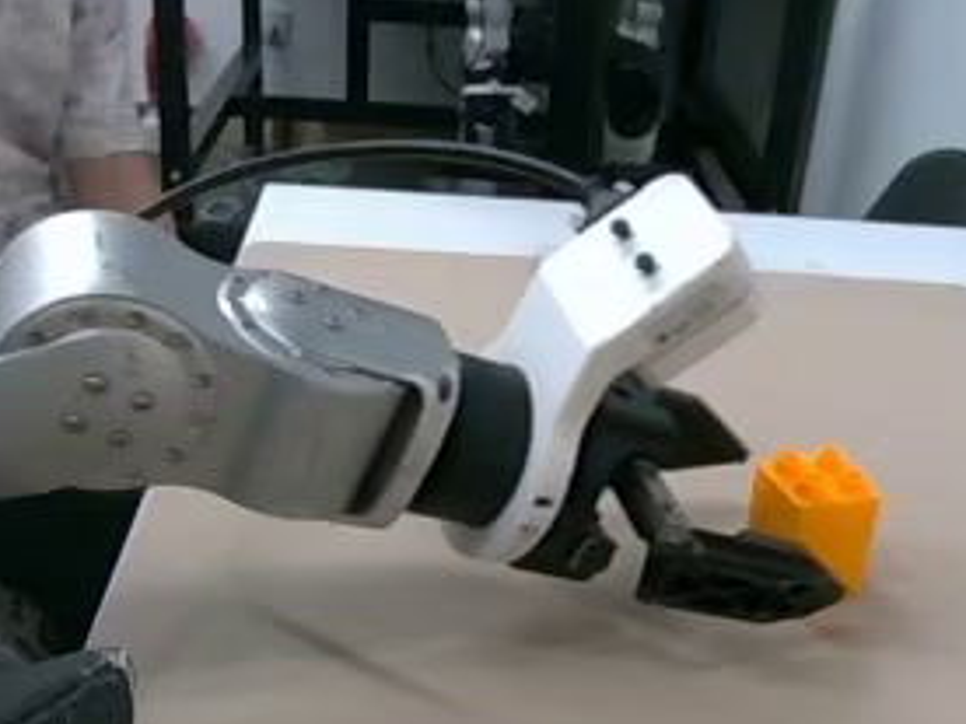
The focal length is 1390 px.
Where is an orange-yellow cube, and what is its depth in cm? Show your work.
Location: (820, 498)
Edges: (761, 466), (873, 538)
Size in pixels = √((873 - 761)² + (538 - 466)²) = 133 px
Physical size ≈ 4.1 cm
Depth = focal length · physical size / size in pixels = 1390 · 4.1 / 133 = 42.8 cm
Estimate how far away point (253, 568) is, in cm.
43.8
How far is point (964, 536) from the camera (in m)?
0.485
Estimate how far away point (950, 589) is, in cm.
45.4
